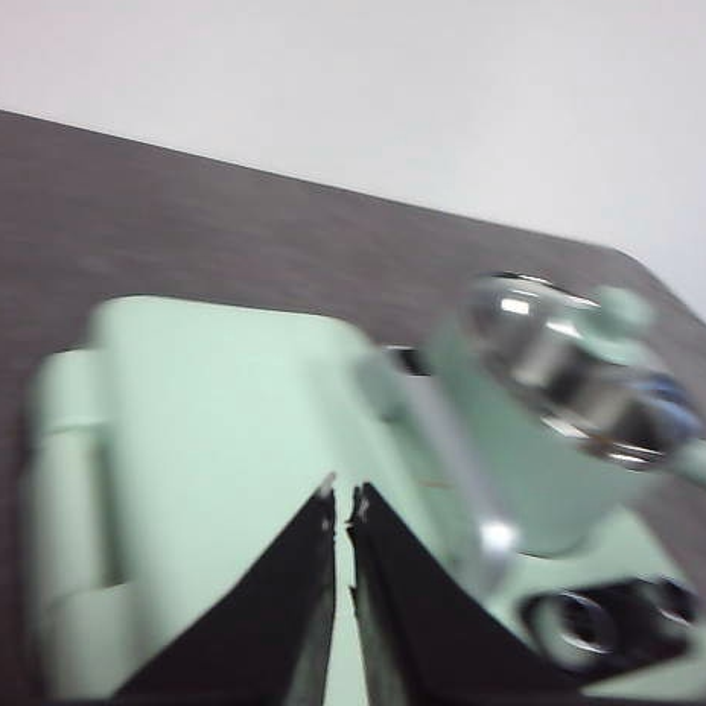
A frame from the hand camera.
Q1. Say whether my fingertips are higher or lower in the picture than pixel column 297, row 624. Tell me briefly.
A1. In the picture, the fingertips appear higher than pixel column 297, row 624.

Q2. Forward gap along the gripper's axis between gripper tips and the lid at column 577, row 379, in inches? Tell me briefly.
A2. 10.0 inches.

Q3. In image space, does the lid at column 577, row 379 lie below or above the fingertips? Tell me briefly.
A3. In the picture, the lid at column 577, row 379 is above the fingertips.

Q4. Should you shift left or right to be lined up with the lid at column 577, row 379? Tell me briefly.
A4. Right, I think.

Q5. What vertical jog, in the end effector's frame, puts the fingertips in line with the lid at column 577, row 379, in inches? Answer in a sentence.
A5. Move 3.4 inches down.

